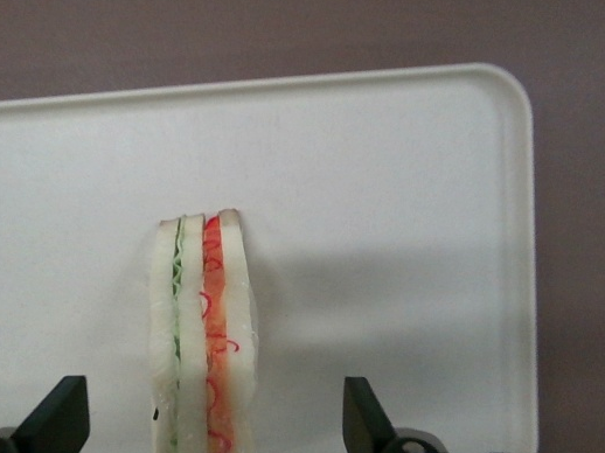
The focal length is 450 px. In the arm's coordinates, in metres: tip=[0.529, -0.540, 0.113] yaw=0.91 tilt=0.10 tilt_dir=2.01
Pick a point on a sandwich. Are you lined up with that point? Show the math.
Sandwich: at (204, 352)
Spot straight below the gripper: (221, 350)
Error right in the image ≈ -0.008 m
Error up in the image ≈ -0.001 m
Image right, in the arm's axes = (cos(yaw), sin(yaw)) = (cos(0.91), sin(0.91)) = (0.614, 0.790)
Image up, in the arm's axes = (-sin(yaw), cos(yaw)) = (-0.790, 0.614)
Move = error right * image right + error up * image up = -0.008 * (0.614, 0.790) + (-0.001) * (-0.790, 0.614) = (-0.004, -0.007) m
Goal = tip + move = (0.529, -0.540) + (-0.004, -0.007) = (0.525, -0.547) m
Length of the move = sqrt((-0.004)^2 + (-0.007)^2) = 0.008 m
Lined up (within 0.02 m)? 0.008 < 0.02, so yes
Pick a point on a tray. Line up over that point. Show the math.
Tray: at (402, 188)
Spot straight below the gripper: (221, 350)
Error right in the image ≈ 0.107 m
Error up in the image ≈ 0.074 m
Image right, in the arm's axes = (cos(yaw), sin(yaw)) = (cos(0.91), sin(0.91)) = (0.614, 0.790)
Image up, in the arm's axes = (-sin(yaw), cos(yaw)) = (-0.790, 0.614)
Move = error right * image right + error up * image up = 0.107 * (0.614, 0.790) + 0.074 * (-0.790, 0.614) = (0.007, 0.130) m
Goal = tip + move = (0.529, -0.540) + (0.007, 0.130) = (0.536, -0.410) m
Length of the move = sqrt(0.007^2 + 0.130^2) = 0.130 m
Already lined up (within 0.02 m)? 0.130 >= 0.02, so no
